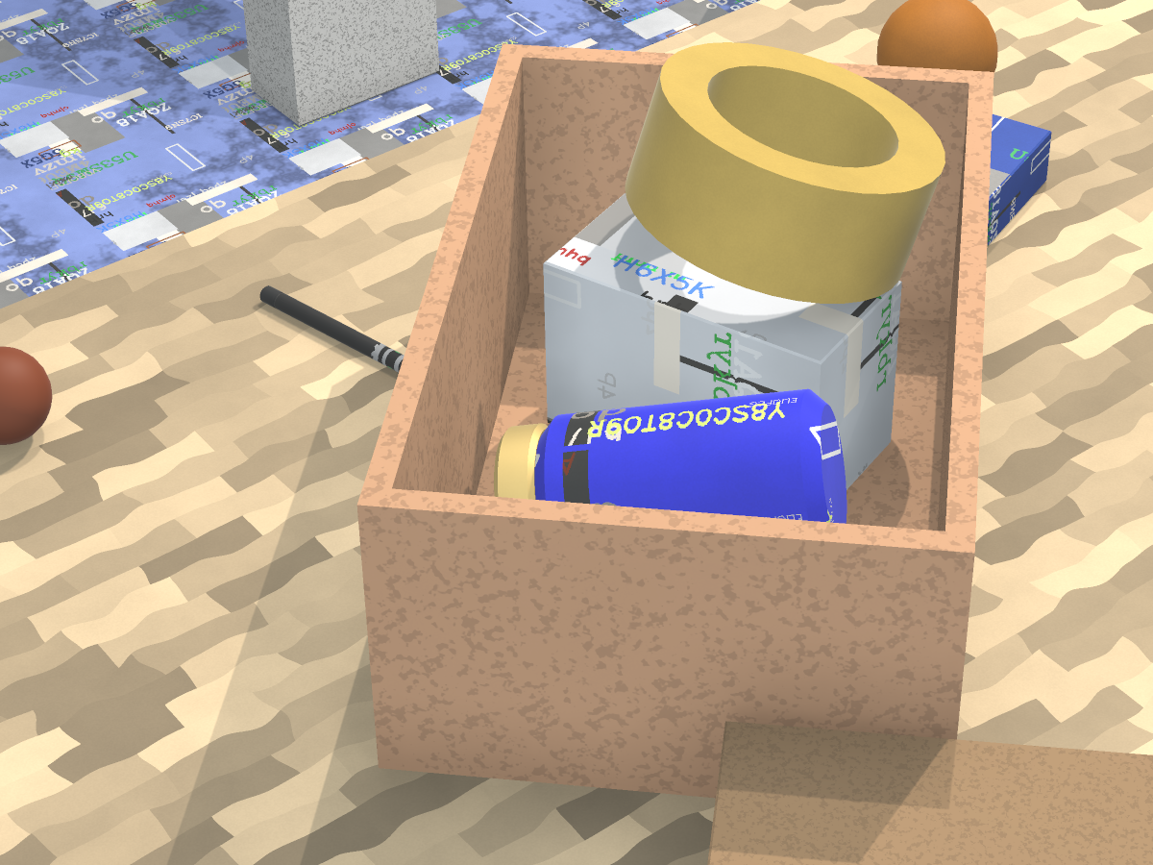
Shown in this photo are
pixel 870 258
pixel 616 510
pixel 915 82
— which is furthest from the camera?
pixel 915 82

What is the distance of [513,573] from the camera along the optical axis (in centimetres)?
91.4

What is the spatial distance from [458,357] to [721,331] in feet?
0.329

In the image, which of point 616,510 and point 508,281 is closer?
point 616,510

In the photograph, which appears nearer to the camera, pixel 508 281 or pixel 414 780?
pixel 414 780

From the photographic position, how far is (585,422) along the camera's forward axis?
0.990m

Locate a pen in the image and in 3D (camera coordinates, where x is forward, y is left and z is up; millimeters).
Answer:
(331, 328), at (1178, 104, 44)

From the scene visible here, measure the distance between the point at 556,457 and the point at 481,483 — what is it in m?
0.123

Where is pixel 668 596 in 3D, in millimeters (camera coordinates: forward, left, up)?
(911, -30, -54)

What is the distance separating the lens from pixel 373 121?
2666 mm

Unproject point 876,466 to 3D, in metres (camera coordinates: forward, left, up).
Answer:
(1.104, -0.119, -0.014)

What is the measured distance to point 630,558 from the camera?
0.903 m

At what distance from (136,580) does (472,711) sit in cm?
17.3

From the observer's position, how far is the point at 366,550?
917 mm

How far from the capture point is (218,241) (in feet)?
4.076

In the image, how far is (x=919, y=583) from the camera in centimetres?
89.3

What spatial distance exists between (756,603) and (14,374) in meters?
0.354

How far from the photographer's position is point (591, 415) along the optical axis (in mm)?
995
